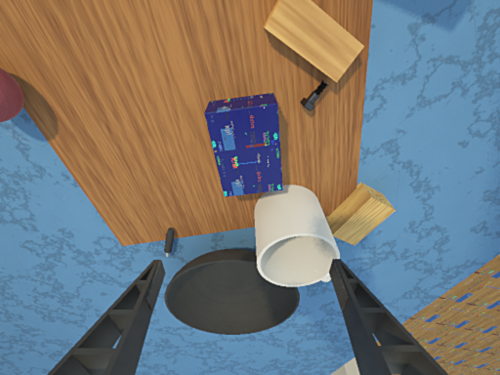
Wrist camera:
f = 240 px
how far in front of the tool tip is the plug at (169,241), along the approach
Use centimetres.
About 13.6 centimetres.
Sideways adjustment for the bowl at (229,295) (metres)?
Around 0.031 metres to the left.
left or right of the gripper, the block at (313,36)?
Right, no doubt.
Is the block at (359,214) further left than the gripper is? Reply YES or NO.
NO
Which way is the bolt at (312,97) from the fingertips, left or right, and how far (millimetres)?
About 58 millimetres to the right.
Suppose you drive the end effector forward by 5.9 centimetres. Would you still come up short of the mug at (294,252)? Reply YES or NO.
YES
